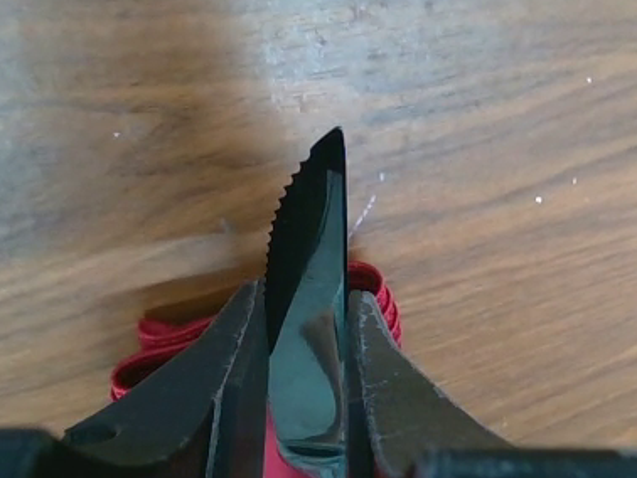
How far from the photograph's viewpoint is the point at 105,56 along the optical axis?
0.136m

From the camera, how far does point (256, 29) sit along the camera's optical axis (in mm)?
141

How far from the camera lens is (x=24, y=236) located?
154mm

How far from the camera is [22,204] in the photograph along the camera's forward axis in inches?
5.90

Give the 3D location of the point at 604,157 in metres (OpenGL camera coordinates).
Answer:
(0.084, 0.024, -0.189)

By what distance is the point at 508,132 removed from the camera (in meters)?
0.174

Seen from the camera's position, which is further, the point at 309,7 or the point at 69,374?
the point at 69,374

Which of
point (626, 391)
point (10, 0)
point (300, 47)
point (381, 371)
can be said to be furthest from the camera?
point (626, 391)

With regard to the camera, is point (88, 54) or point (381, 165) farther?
point (381, 165)

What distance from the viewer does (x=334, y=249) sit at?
134 millimetres

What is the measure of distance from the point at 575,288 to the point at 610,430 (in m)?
0.094

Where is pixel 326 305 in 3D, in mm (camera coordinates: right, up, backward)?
(2, -14, -141)

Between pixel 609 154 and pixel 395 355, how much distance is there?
0.399 feet

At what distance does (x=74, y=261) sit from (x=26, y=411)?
0.051m

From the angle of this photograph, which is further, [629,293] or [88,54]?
[629,293]

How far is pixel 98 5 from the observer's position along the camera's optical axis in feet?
0.426

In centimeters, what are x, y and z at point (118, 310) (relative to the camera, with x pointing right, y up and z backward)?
(-5.1, -1.8, -17.3)

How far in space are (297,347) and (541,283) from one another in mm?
103

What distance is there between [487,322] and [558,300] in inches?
1.03

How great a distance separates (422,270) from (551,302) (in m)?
0.055

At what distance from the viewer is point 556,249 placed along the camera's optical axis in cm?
20.6

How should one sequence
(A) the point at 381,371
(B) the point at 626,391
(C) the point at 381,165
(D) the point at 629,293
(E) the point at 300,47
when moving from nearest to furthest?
(A) the point at 381,371 → (E) the point at 300,47 → (C) the point at 381,165 → (D) the point at 629,293 → (B) the point at 626,391

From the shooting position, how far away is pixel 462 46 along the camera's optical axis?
0.156m
